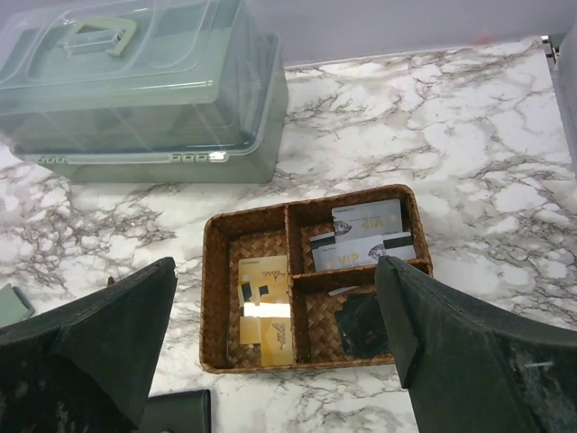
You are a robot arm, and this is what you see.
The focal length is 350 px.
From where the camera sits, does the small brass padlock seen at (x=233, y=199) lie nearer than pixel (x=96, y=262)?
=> Not visible
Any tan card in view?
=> Yep
